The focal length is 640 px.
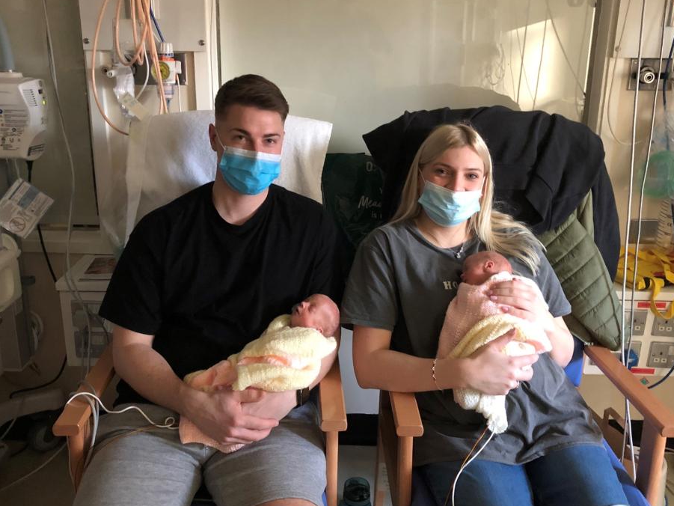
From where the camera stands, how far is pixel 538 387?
5.08ft

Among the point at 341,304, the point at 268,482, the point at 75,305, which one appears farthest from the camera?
the point at 75,305

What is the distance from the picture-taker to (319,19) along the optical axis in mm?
2178

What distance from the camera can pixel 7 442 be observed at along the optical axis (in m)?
2.42

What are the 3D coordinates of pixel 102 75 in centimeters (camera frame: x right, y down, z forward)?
(-77, -58, 208)

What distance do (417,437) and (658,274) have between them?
3.54ft

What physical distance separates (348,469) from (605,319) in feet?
3.66

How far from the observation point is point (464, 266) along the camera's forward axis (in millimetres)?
1603

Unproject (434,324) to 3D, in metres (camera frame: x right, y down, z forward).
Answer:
(0.24, 0.18, 1.60)

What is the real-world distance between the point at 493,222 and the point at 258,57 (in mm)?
1049

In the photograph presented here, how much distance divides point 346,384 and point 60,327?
3.64 feet

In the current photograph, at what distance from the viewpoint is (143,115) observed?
208 centimetres

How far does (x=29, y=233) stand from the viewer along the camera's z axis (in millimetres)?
2182

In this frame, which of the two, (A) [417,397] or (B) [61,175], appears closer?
(A) [417,397]

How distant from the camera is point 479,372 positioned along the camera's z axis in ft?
4.68

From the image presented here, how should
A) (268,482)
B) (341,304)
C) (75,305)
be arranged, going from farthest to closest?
(75,305)
(341,304)
(268,482)

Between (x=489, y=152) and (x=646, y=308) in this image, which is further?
(x=646, y=308)

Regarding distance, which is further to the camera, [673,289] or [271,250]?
[673,289]

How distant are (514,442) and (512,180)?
0.71 metres

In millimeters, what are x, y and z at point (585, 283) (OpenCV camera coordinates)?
(704, 86, 1809)

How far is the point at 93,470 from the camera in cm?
141

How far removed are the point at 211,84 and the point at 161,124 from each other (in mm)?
304

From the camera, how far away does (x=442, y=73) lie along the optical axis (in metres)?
2.24
